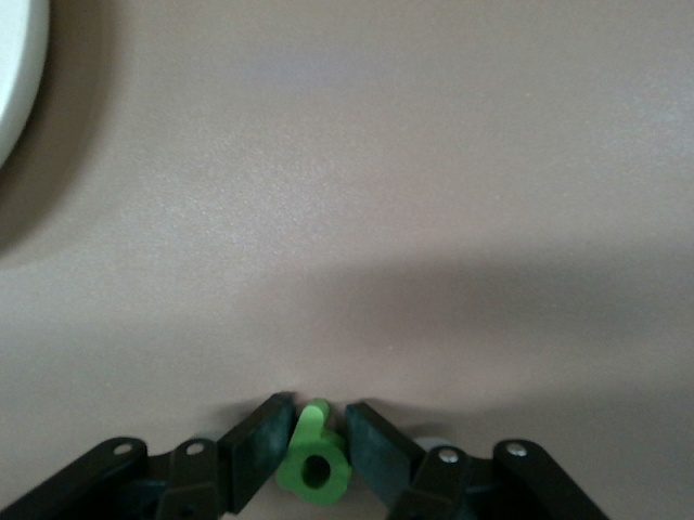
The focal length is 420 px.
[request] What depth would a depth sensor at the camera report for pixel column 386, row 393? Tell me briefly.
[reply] Pixel column 386, row 393 sits about 15.1 cm away.
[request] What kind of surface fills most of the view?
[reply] It is a plain, smooth, greyish-beige surface with a slight sheen.
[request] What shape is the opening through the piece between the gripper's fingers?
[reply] round
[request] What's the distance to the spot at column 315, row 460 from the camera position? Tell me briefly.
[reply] 15.0 cm.
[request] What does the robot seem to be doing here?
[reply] gripping a small green piece
